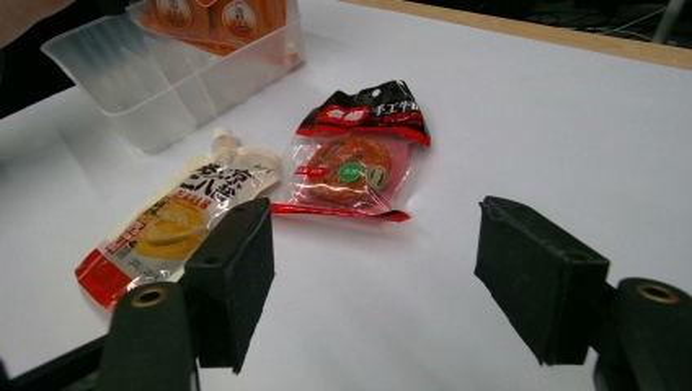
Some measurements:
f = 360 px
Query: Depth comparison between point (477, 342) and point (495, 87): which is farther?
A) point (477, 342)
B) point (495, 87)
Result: B) point (495, 87)
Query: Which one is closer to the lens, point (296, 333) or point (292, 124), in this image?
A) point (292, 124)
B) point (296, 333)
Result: B) point (296, 333)
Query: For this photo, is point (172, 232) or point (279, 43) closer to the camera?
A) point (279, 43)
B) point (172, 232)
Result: B) point (172, 232)
